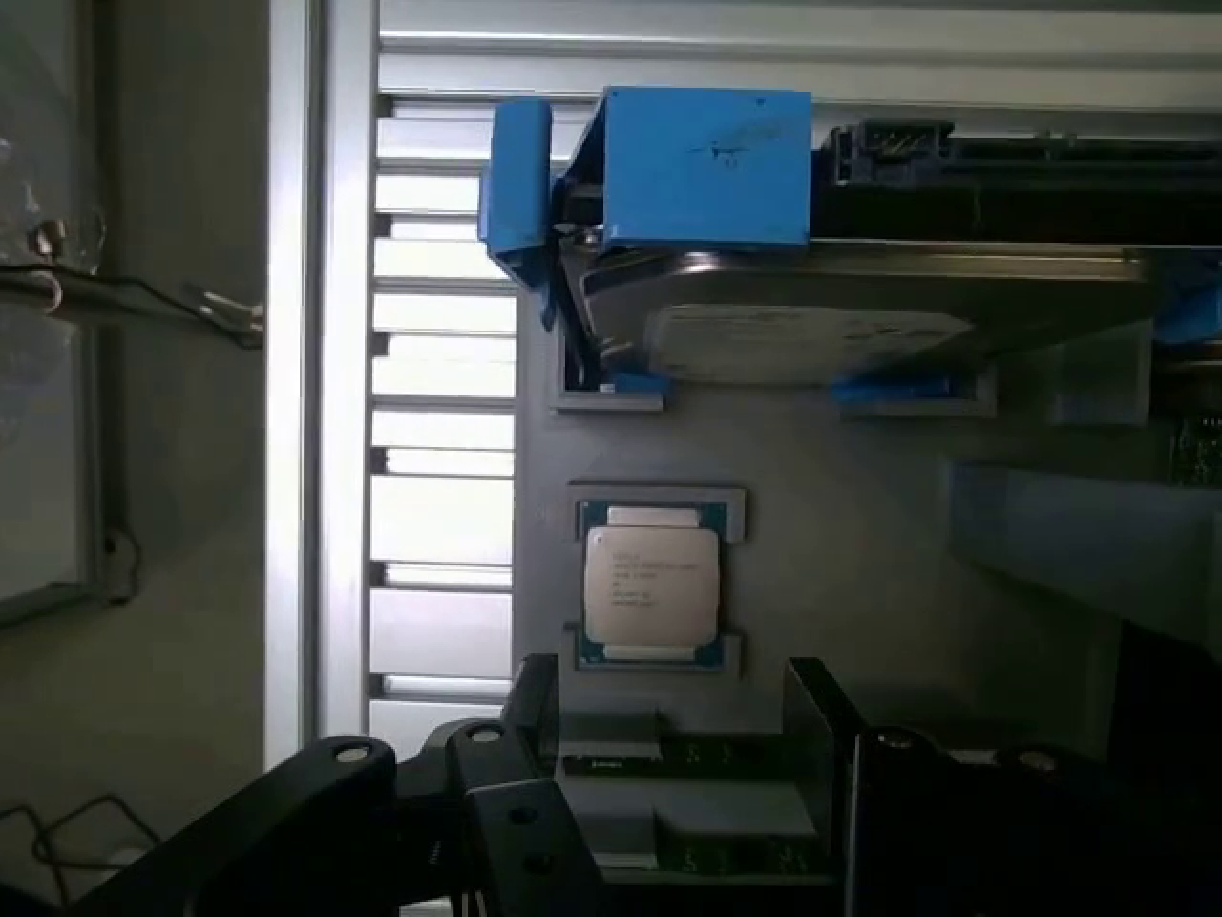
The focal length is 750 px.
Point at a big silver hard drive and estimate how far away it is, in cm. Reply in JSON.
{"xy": [842, 310], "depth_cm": 12.6}
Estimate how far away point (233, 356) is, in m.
1.073
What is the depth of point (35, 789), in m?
1.129
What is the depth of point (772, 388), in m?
0.246
